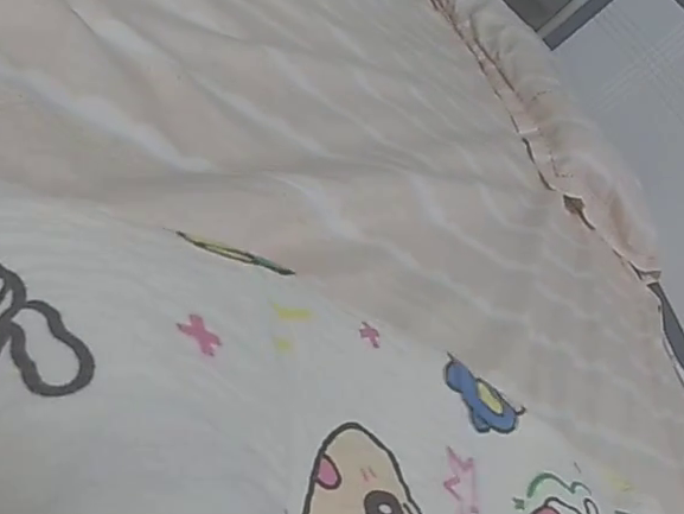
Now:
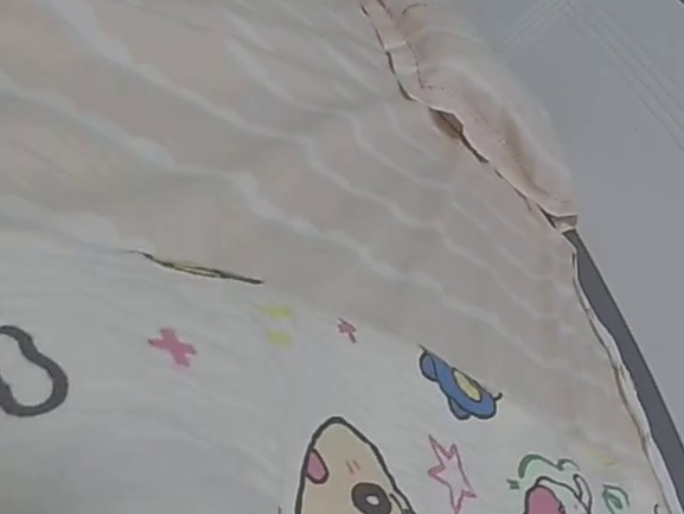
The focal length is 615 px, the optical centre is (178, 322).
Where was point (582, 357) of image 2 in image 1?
[677, 404]
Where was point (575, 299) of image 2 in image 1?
[664, 350]
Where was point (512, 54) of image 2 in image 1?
[601, 115]
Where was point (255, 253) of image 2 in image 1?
[542, 375]
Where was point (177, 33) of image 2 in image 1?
[458, 190]
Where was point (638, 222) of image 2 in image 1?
out of view
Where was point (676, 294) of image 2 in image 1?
out of view
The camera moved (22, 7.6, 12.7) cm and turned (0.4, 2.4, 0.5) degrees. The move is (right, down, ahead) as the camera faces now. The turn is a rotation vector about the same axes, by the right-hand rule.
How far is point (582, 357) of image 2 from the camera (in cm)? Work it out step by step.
Same point in image 1: (677, 404)
Lens distortion: too large to triangulate
Depth by eye ≈ 62.8 cm
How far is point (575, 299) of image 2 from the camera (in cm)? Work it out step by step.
Same point in image 1: (664, 350)
Lens distortion: too large to triangulate
Depth by eye ≈ 75.0 cm
